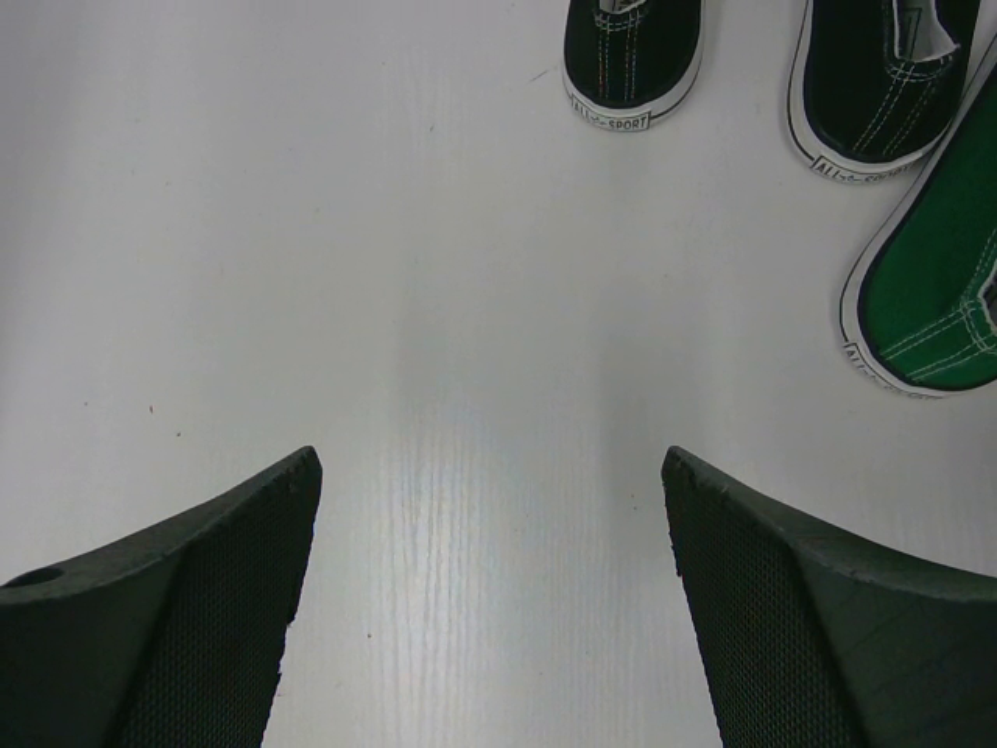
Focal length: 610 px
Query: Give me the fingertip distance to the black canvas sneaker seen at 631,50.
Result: 0.188 meters
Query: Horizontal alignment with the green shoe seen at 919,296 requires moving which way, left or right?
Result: right
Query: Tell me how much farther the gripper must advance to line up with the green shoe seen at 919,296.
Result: 0.075 meters
